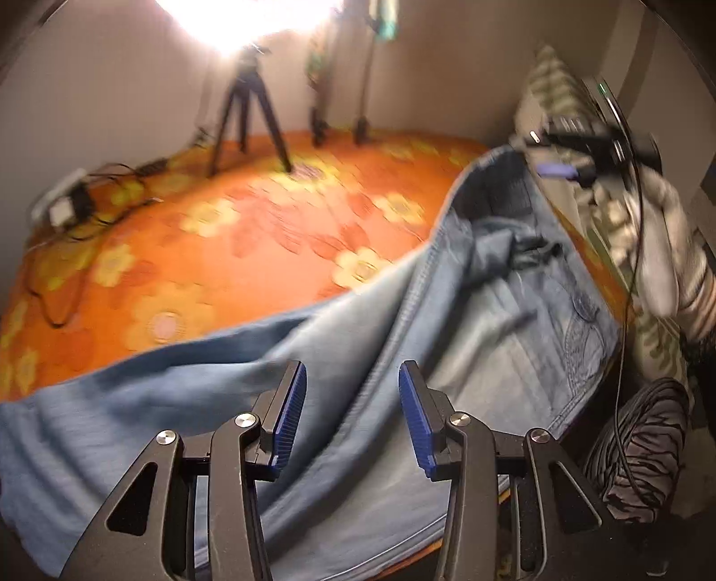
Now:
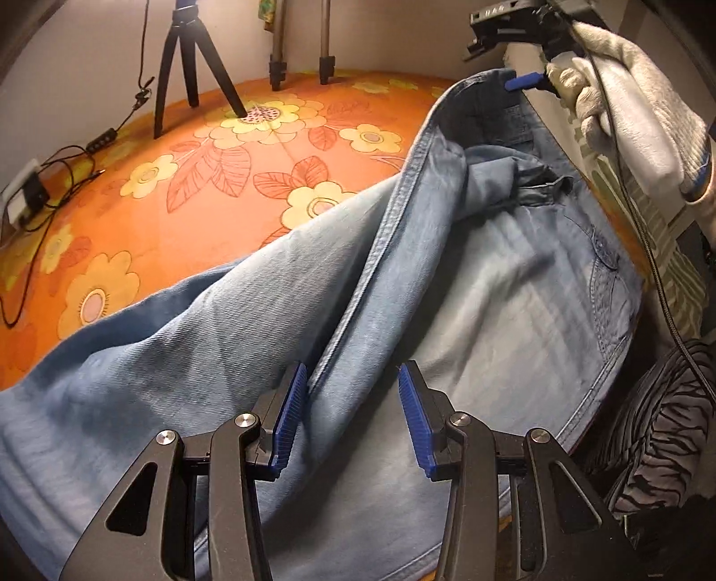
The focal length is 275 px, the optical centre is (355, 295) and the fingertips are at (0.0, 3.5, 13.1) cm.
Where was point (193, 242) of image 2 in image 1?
[262, 286]
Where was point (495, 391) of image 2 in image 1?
[482, 411]
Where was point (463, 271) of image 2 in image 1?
[464, 324]
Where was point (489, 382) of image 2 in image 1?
[478, 405]
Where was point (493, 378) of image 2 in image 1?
[481, 402]
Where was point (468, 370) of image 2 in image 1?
[463, 394]
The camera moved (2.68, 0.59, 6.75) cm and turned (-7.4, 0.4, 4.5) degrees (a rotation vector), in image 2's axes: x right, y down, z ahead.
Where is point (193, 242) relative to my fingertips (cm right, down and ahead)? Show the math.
Same point in image 1: (262, 286)
Lens distortion: too large to triangulate
Depth ~ 16.9 cm
Right of the camera ~ -11.5 cm
Down from the camera ~ -3.8 cm
Offset = (right, down, depth) - fingertips = (-11.5, -3.8, 16.9) - (0.0, 3.5, 13.1) = (-11.5, -7.3, 3.8) cm
Is that point where the fingertips would close? no
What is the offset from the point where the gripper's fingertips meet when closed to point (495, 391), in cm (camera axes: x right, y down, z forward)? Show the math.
Same point in image 1: (482, 411)
Lens distortion: too large to triangulate
Depth ~ 13.7 cm
Right of the camera ~ 8.1 cm
Down from the camera ~ 5.5 cm
Offset = (right, down, depth) - fingertips = (8.1, 5.5, 13.7) - (0.0, 3.5, 13.1) = (8.1, 2.0, 0.6) cm
Is that point where the fingertips would close? no
